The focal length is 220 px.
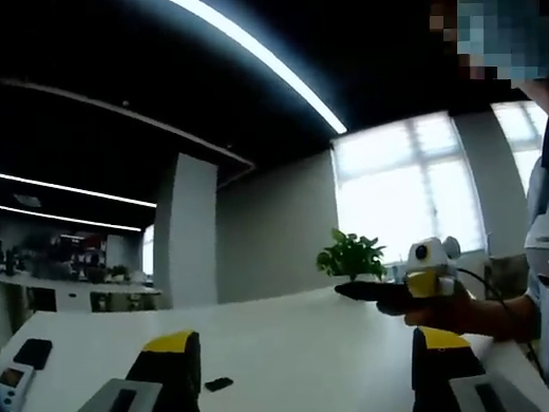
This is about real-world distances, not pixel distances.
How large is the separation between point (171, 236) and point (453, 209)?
3.397 meters

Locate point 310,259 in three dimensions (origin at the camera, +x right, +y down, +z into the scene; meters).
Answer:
(0.445, 0.655, 2.669)

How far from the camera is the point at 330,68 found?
197.6cm

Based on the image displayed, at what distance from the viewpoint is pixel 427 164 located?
206.3 cm

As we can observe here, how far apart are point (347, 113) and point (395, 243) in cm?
174.2

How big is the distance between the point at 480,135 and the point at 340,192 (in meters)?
1.944

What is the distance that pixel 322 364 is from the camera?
294 mm

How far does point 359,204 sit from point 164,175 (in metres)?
2.945

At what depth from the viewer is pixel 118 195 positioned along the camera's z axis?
4.040 meters

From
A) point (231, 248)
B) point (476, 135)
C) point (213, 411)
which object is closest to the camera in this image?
point (213, 411)

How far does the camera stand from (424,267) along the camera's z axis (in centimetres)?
26.1

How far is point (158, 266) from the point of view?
9.065 ft

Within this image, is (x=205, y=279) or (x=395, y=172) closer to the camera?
(x=395, y=172)

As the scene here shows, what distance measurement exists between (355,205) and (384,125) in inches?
44.69

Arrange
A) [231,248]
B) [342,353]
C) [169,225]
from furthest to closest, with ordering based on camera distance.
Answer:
1. [231,248]
2. [169,225]
3. [342,353]

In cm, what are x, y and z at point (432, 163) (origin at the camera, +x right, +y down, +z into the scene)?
(174.2, -53.5, 202.4)

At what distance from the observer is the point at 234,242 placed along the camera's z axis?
11.682 ft

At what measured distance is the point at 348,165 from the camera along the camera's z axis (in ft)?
8.929

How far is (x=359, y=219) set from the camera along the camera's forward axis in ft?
8.128

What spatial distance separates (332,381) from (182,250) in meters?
2.908

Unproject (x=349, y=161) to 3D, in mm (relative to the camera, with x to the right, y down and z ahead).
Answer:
(957, -594, 2727)

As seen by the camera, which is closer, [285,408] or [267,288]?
[285,408]

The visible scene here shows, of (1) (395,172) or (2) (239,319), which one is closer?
(2) (239,319)
